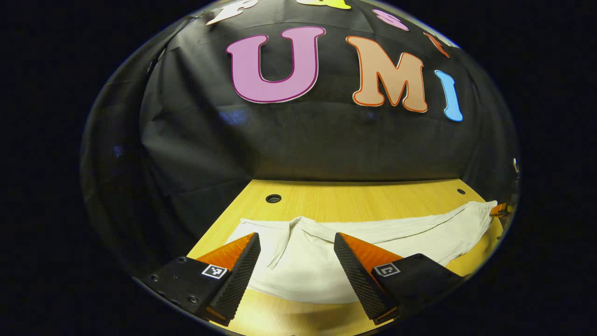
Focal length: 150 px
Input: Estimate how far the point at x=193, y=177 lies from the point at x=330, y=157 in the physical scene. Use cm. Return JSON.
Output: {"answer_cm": 57.2}
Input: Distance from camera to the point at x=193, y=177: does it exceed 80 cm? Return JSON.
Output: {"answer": false}
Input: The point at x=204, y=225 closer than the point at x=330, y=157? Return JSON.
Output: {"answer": false}
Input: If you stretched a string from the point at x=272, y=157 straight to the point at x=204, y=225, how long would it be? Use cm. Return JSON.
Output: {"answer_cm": 56.4}
